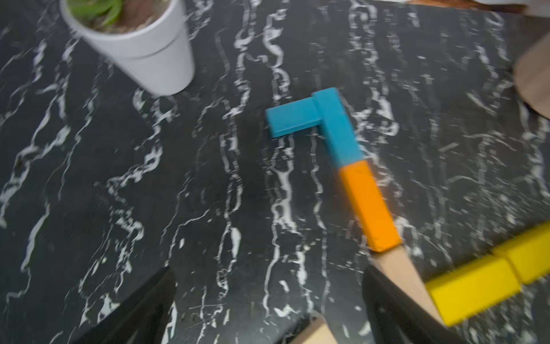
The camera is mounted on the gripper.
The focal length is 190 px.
Judging by eye, the teal neck bar near column 339, row 127 is 0.217 m from the camera.
Measured sideways from the fingers, the position of the teal neck bar near column 339, row 127 is 0.078 m to the right.
The up/down move of the end effector in its own frame that lines it up with the teal neck bar near column 339, row 127 is 0.027 m up.
